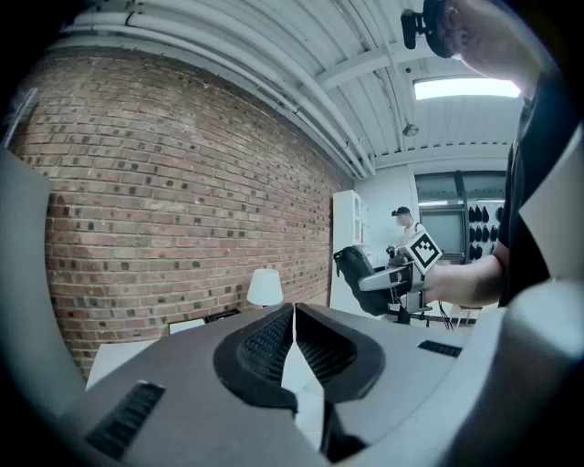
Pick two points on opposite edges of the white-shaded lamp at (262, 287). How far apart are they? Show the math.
Physical size ≈ 18.1 cm
Edges: (249, 287), (280, 287)
Size in pixels = 280 - 249 = 31 px
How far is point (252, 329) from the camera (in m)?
0.067
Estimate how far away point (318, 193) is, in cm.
156.9
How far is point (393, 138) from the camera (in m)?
1.715
